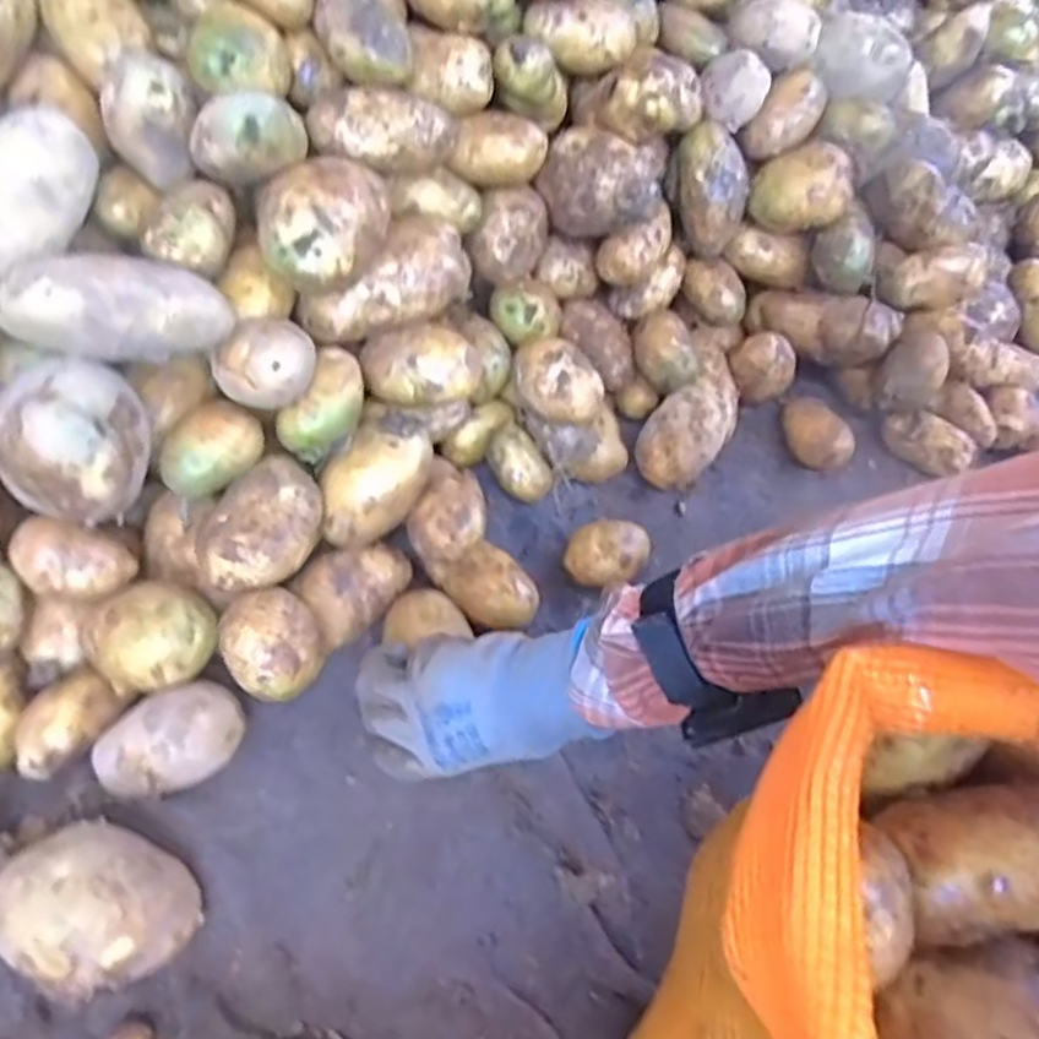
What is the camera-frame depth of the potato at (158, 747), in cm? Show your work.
Edge pixels: (94, 773), (242, 709)
True size across the line of sight ≈ 9.8 cm
Size in pixels = √((242 − 94)² + (773 − 709)²) = 161 px
Focal length ≈ 800 px
Distance from the camera = focal length × true size ÷ size in pixels = 800 × 9.8 ÷ 161 = 48.7 cm
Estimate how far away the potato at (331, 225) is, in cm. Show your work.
Edge pixels: (322, 155), (322, 293)
True size across the line of sight ≈ 9.0 cm
Size in pixels = 293 − 155 = 138 px
Distance from the camera = focal length × true size ÷ size in pixels = 800 × 9.0 ÷ 138 = 52.2 cm
